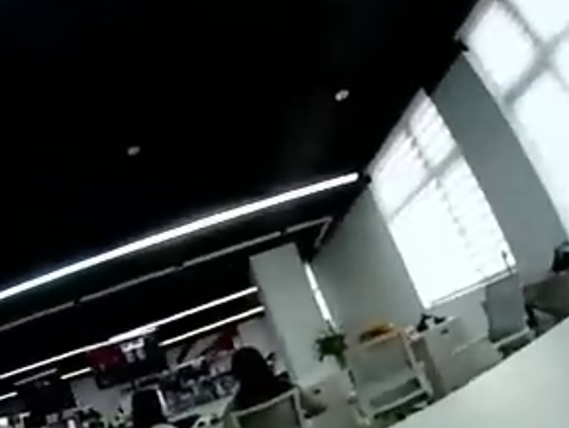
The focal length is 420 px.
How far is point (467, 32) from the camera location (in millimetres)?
2827

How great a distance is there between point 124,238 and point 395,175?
3.038 metres

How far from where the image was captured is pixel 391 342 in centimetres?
285.0

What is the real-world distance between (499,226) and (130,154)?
298.6 cm

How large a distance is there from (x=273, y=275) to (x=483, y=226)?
2.830m

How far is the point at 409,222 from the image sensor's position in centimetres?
455.6

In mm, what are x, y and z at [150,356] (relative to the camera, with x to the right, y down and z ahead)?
(-1130, 1160, 3183)

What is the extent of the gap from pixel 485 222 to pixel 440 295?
4.184 feet

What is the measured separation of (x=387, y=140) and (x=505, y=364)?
3733 mm

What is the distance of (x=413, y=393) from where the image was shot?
8.934ft

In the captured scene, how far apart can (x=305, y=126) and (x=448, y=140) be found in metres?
1.307

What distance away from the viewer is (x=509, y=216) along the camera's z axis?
9.771ft

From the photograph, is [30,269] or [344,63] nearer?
[344,63]

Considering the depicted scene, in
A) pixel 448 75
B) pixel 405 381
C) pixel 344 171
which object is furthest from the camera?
pixel 344 171

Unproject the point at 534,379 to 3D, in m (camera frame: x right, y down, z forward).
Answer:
(0.546, 0.353, 0.734)

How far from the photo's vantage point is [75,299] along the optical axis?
475.3 cm

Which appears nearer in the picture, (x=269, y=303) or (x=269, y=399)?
(x=269, y=399)

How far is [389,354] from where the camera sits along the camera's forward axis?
2.832m

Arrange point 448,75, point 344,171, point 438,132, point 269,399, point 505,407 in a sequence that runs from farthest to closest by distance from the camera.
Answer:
point 344,171, point 438,132, point 448,75, point 269,399, point 505,407

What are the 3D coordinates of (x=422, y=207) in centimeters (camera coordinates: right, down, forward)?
(145.5, -8.6, 422.2)

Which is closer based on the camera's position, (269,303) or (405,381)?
(405,381)

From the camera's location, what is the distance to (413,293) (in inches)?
190.42

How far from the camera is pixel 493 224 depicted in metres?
3.207
